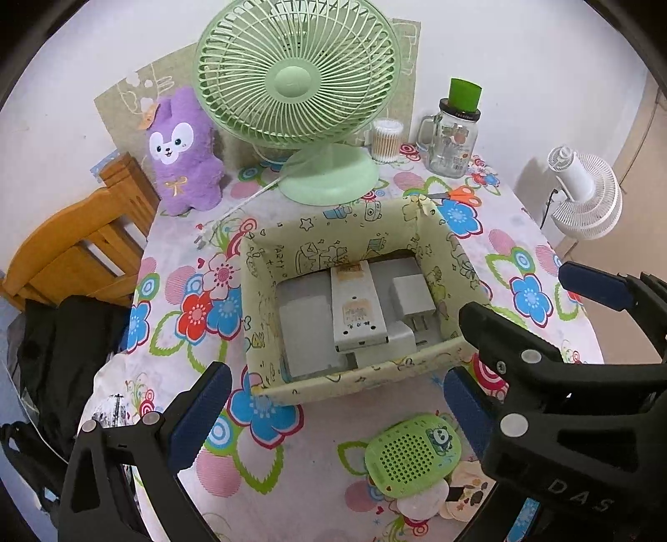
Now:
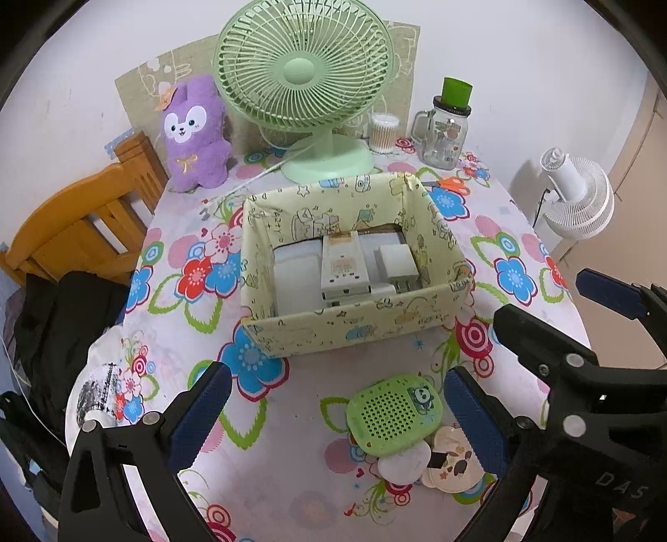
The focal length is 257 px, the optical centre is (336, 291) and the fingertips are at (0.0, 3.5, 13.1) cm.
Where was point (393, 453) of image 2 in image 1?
[412, 494]
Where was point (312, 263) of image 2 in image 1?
[321, 302]
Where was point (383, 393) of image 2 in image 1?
[401, 436]
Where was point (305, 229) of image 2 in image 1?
[311, 264]
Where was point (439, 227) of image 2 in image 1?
[459, 263]
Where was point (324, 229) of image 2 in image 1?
[331, 261]
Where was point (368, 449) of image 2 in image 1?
[388, 493]
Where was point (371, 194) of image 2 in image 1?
[382, 222]
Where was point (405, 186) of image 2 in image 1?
[419, 211]
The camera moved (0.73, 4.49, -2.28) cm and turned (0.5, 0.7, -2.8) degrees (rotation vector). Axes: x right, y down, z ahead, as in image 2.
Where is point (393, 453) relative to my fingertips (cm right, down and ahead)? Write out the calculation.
Same point in image 1: (412, 494)
Lens distortion: too large to triangulate
Depth by eye ~ 20.0 cm
Right of the camera ~ 5.3 cm
Down from the camera ~ 15.2 cm
Offset = (right, down, depth) - fingertips = (5.3, 15.2, 20.0) - (0.0, 3.5, 13.1) = (5.3, 11.7, 6.9) cm
Between the fingers? no
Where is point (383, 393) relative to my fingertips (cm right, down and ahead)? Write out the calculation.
Same point in image 1: (401, 436)
Lens distortion: too large to triangulate
Depth by eye ~ 23.9 cm
Right of the camera ~ 4.8 cm
Down from the camera ~ 10.3 cm
Offset = (right, down, depth) - fingertips = (4.8, 10.3, 23.9) - (0.0, 3.5, 13.1) = (4.8, 6.8, 10.8) cm
Between the fingers? no
